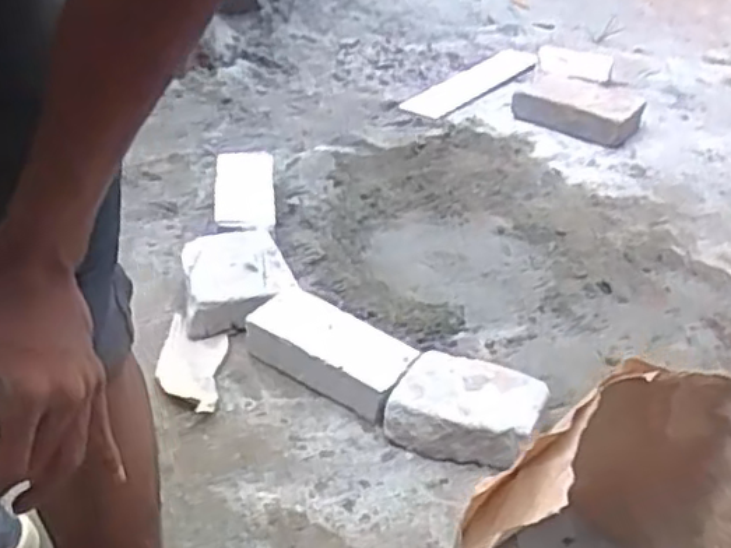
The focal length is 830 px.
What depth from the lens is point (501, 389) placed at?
1.152m

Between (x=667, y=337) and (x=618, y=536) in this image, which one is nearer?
(x=618, y=536)

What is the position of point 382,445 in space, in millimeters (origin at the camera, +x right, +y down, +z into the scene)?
(23, 236, 1143)

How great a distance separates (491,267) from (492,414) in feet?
1.569

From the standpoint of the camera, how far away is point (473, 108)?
2098 millimetres

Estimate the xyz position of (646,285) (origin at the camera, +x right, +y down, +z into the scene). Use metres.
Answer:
(0.520, 0.022, 1.511)

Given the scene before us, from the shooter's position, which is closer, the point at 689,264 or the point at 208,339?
the point at 208,339

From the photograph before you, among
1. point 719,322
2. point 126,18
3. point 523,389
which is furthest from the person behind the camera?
point 719,322

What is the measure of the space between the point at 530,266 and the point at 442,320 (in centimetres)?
25.3

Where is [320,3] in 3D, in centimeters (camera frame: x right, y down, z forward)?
(-13.9, -84.4, 259.9)

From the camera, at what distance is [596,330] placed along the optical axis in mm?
1402

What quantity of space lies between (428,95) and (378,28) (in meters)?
0.409

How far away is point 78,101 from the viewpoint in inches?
18.32

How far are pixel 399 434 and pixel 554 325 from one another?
1.342ft

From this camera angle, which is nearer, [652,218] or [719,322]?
[719,322]

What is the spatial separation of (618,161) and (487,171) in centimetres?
33.9

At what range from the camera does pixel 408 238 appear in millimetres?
1606

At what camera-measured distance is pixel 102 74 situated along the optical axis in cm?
46.0

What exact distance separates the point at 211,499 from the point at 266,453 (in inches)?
4.12

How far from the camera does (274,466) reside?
1117mm

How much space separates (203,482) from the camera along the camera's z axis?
3.538ft

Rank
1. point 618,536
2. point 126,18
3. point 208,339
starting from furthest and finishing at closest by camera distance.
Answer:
1. point 208,339
2. point 618,536
3. point 126,18

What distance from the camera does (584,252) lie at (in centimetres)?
158.5
